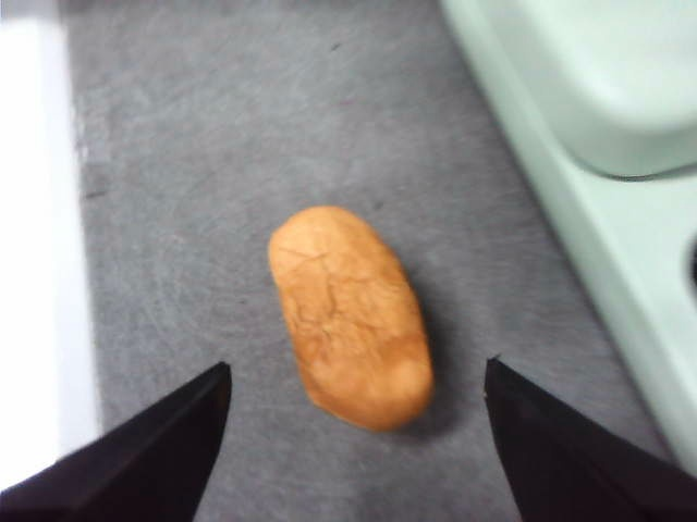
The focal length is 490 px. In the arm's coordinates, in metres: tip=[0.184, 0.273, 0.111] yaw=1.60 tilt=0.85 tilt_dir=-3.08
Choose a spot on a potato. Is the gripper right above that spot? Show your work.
Potato: at (349, 315)
Spot straight below the gripper: (364, 414)
Offset right in the image ≈ -0.005 m
Offset up in the image ≈ 0.033 m
Image right, in the arm's axes = (cos(yaw), sin(yaw)) = (cos(1.60), sin(1.60)) = (-0.029, 1.000)
Image up, in the arm's axes = (-sin(yaw), cos(yaw)) = (-1.000, -0.029)
Move = offset right × image right + offset up × image up = -0.005 × (-0.029, 1.000) + 0.033 × (-1.000, -0.029) = (-0.033, -0.006) m
Target = tip + move = (0.184, 0.273) + (-0.033, -0.006) = (0.151, 0.267) m
Length of the move = √((-0.033)² + (-0.006)²) = 0.034 m
Lined up (within 0.02 m)? 0.034 ≥ 0.02, so no
